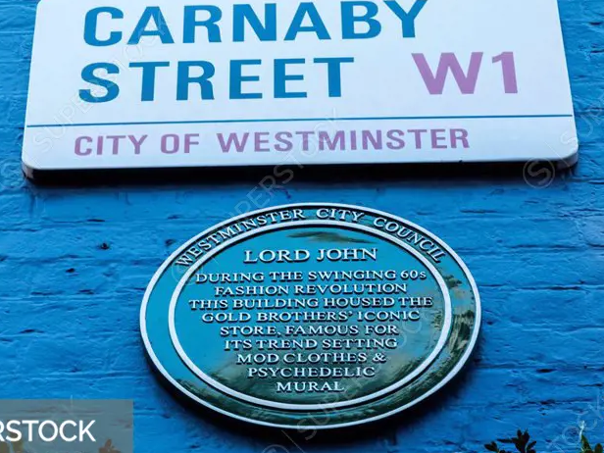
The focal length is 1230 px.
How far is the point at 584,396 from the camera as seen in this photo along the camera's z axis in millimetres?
3770

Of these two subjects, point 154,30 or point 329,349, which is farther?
point 154,30

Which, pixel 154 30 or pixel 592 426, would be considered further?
pixel 154 30

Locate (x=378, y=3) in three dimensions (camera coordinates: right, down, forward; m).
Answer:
(0.29, -0.84, 4.63)

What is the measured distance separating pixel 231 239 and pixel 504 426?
1.07m

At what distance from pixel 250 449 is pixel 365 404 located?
0.37m

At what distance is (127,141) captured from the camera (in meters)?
4.31

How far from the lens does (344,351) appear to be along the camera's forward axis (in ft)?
12.4

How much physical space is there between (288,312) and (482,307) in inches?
24.8

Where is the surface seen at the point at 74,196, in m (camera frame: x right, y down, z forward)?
(-0.78, -0.10, 4.27)

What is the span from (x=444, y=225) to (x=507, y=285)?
308 millimetres

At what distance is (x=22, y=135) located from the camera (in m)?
4.43

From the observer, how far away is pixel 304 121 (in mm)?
4333

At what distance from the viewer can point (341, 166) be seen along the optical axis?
4.25 m

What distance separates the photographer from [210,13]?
15.3 ft

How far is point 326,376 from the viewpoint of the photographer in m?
3.74

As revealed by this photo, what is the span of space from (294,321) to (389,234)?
451mm

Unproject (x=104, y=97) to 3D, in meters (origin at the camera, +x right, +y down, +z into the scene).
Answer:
(-0.70, -0.46, 4.41)

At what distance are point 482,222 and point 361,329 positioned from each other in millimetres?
627

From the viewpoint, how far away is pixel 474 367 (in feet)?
12.6
